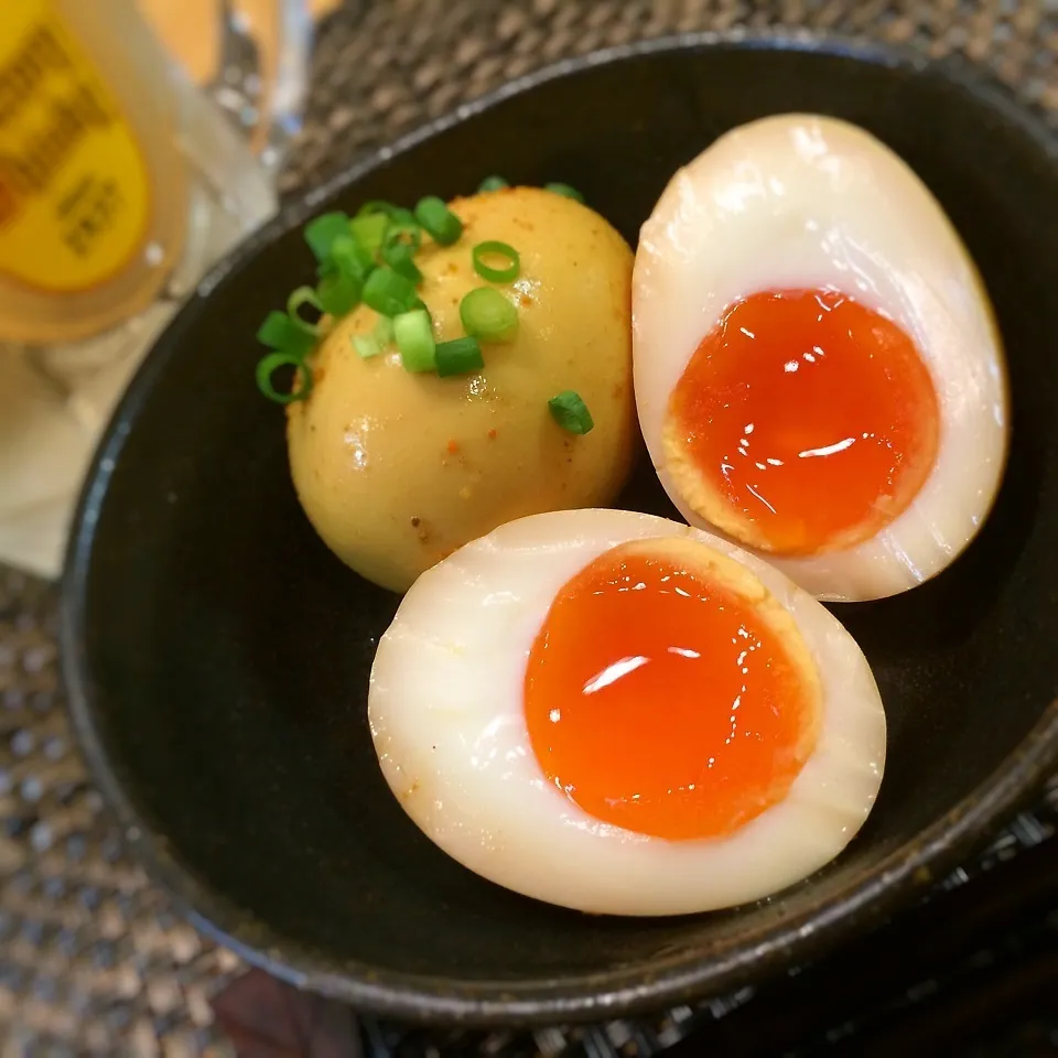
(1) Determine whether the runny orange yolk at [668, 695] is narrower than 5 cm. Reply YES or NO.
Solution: YES.
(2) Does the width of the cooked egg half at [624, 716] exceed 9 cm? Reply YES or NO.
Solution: NO.
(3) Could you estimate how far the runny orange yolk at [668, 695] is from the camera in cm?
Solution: 16.7 cm.
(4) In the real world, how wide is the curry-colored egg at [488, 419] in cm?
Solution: 4.9 cm.
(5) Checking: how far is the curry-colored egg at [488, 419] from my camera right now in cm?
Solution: 17.8 cm.
